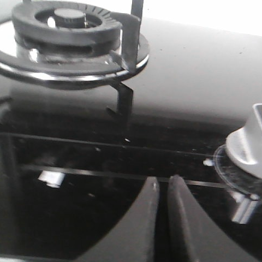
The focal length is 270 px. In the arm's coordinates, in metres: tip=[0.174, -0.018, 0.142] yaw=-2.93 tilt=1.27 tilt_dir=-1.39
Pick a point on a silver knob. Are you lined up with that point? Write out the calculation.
Silver knob: at (260, 143)
Where the gripper would land if it went straight down: (153, 241)
Error right in the picture ≈ 0.060 m
Error up in the picture ≈ 0.050 m
Picture right, in the arm's axes = (cos(yaw), sin(yaw)) = (cos(-2.93), sin(-2.93)) = (-0.978, -0.210)
Picture up, in the arm's axes = (-sin(yaw), cos(yaw)) = (0.210, -0.978)
Move = error right · picture right + error up · picture up = 0.060 · (-0.978, -0.210) + 0.050 · (0.210, -0.978) = (-0.048, -0.061) m
Target = tip + move = (0.174, -0.018) + (-0.048, -0.061) = (0.126, -0.079) m
Distance to move = √((-0.048)² + (-0.061)²) = 0.078 m
Lined up (within 0.02 m)? 0.078 ≥ 0.02, so no
